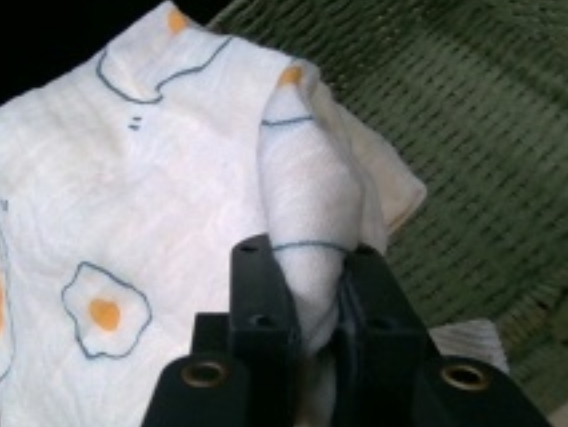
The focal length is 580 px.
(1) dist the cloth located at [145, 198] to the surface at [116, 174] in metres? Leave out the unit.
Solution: 0.014
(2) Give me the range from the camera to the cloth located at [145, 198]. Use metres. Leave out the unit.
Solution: 0.155
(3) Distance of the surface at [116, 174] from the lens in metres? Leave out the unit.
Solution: 0.162
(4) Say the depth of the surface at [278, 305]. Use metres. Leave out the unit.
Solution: 0.082
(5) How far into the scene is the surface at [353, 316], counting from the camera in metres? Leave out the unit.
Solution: 0.083
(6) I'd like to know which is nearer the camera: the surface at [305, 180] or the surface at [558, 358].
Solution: surface at [305, 180]
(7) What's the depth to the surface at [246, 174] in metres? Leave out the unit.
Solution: 0.140
